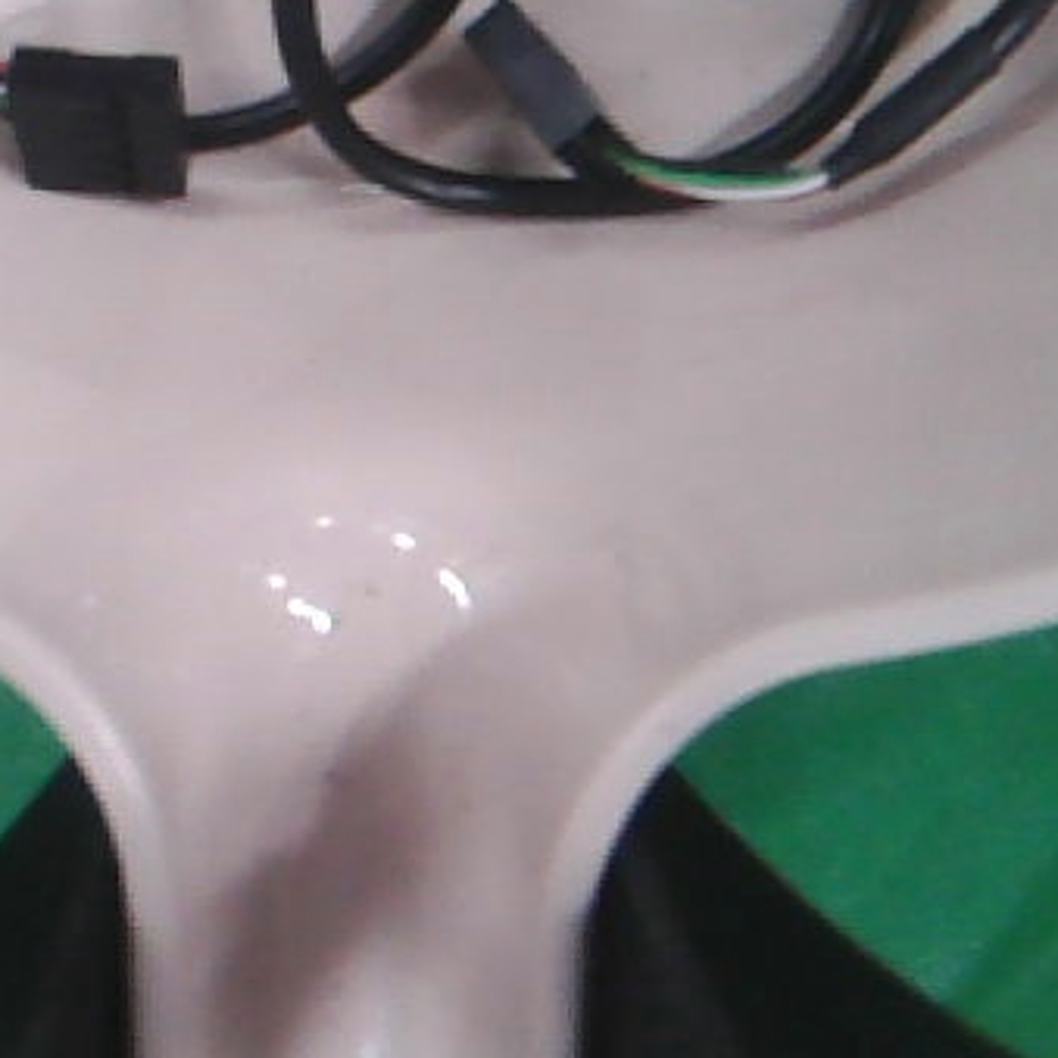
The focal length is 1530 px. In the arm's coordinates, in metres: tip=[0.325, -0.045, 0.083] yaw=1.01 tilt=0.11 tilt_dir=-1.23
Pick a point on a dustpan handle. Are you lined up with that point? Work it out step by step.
Dustpan handle: at (344, 987)
Spot straight below the gripper: (357, 800)
Error right in the picture ≈ 0.000 m
Error up in the picture ≈ 0.006 m, ignoring height (the point only appears below the landing spot because of the viewpoint)
Picture right, in the arm's axes = (cos(yaw), sin(yaw)) = (cos(1.01), sin(1.01)) = (0.532, 0.847)
Picture up, in the arm's axes = (-sin(yaw), cos(yaw)) = (-0.847, 0.532)
Move = error right · picture right + error up · picture up = 0.000 · (0.532, 0.847) + 0.006 · (-0.847, 0.532) = (-0.005, 0.003) m
Goal = tip + move = (0.325, -0.045) + (-0.005, 0.003) = (0.320, -0.042) m
Length of the move = √((-0.005)² + 0.003²) = 0.006 m
Lined up (within 0.02 m)? 0.006 < 0.02, so yes
